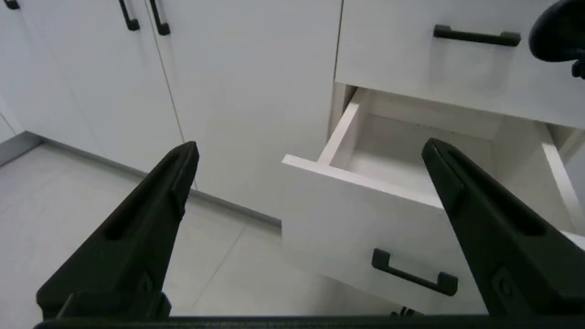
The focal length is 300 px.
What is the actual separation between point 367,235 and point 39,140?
54.03 inches

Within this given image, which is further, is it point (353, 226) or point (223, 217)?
point (223, 217)

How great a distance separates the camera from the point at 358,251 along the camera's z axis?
15.71 inches

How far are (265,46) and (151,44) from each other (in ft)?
0.91

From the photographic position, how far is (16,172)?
3.541 ft

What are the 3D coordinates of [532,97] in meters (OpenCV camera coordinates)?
(0.348, -0.108, 0.430)

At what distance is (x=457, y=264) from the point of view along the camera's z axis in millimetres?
342

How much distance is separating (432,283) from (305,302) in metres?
0.46

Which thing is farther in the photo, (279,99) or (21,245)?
(21,245)

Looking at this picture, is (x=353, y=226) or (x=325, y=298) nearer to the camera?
(x=353, y=226)

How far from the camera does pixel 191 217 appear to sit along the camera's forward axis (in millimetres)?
942

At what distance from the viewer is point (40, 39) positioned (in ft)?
2.56

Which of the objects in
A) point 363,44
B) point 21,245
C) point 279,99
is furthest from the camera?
point 21,245

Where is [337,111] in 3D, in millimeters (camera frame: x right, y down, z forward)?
(89, -115, 572)

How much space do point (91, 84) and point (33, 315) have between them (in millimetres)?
603

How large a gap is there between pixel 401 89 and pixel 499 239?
45.6cm

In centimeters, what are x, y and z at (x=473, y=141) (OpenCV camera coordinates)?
(41.7, -7.0, 68.5)

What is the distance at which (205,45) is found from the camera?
1.939ft

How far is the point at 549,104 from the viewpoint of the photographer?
0.43 meters

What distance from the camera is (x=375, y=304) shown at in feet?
2.47

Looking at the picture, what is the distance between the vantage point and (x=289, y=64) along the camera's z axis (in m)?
0.55

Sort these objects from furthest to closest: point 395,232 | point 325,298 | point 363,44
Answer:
point 325,298, point 363,44, point 395,232

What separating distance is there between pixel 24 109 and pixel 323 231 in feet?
3.82
